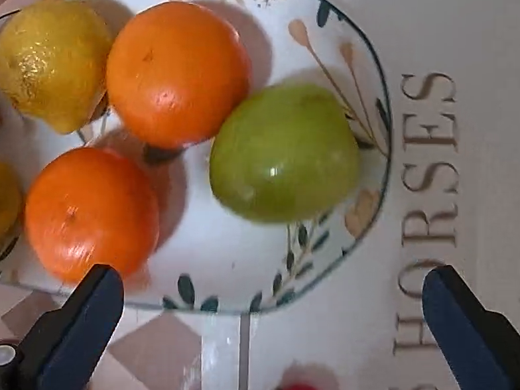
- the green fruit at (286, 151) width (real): 56 mm.
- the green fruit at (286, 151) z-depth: 143 mm.
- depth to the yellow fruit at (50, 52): 160 mm.
